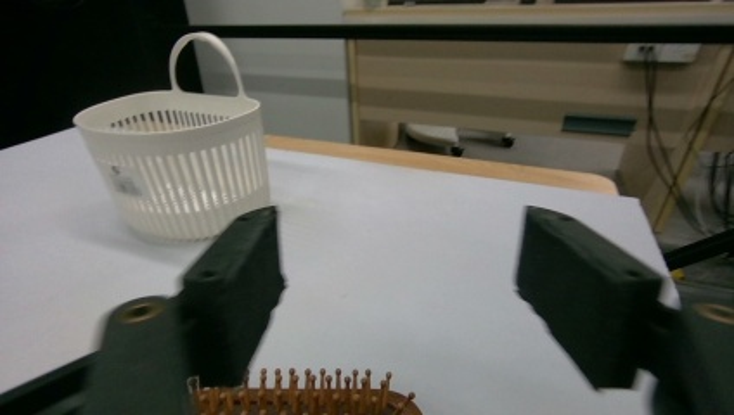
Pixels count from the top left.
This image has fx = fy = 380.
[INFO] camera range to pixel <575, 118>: 129 cm.
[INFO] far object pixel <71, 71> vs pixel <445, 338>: Pixel <71, 71>.
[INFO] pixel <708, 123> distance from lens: 115 cm.
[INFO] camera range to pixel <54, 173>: 46 cm.
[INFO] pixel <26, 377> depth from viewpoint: 21 cm.
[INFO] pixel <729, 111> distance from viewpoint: 112 cm.
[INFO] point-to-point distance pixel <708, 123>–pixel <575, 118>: 37 cm.
